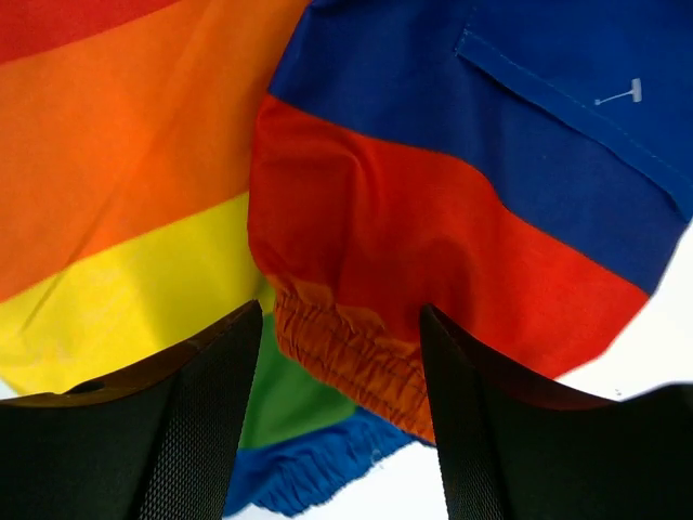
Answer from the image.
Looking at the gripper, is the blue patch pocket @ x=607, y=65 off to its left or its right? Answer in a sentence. To bring the tool in line with the blue patch pocket @ x=607, y=65, nudge it right.
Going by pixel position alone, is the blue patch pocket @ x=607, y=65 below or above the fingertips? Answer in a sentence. The blue patch pocket @ x=607, y=65 appears above the fingertips in the picture.
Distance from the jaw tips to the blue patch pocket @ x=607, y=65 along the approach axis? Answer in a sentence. Counting only the direction the gripper points, the blue patch pocket @ x=607, y=65 is ahead of the jaw tips by 94 mm.
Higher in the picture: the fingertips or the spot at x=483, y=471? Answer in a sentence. In the picture, the fingertips appear higher than the spot at x=483, y=471.
